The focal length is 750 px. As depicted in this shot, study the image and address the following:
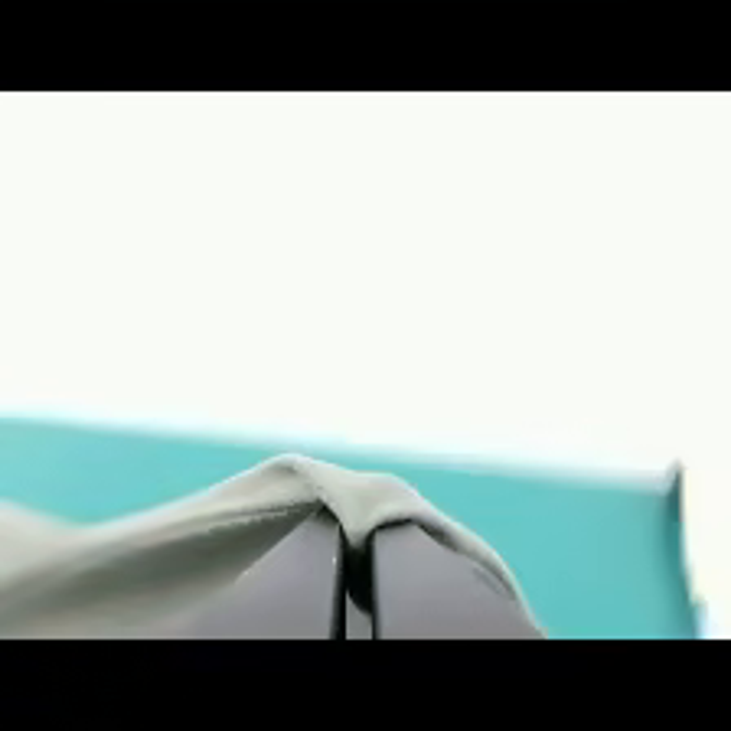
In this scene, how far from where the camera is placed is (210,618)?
0.109 metres

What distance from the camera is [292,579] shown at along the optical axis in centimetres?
12.3

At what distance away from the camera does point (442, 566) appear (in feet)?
0.420

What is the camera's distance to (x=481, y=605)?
111 millimetres

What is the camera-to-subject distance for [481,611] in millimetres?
110

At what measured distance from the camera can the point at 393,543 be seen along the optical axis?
0.472ft

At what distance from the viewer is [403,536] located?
14.6cm
